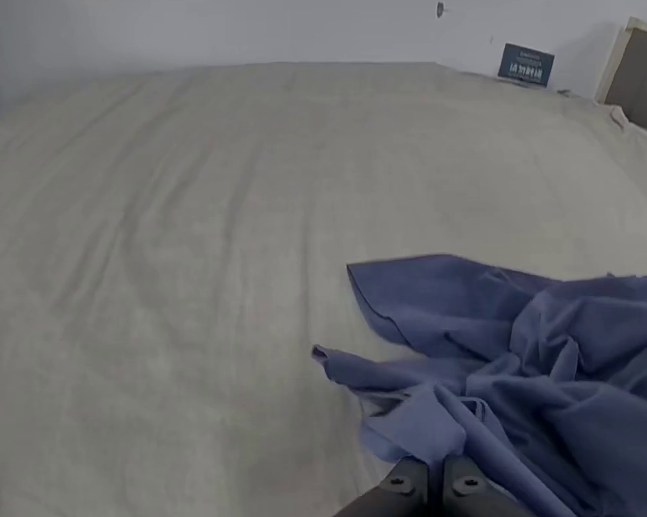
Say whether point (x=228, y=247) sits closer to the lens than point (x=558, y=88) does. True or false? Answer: true
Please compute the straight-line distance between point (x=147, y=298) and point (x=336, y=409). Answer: 188 mm
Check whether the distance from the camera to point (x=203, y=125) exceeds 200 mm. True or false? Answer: true
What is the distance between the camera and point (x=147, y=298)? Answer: 307 mm
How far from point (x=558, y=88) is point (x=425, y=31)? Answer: 495 mm
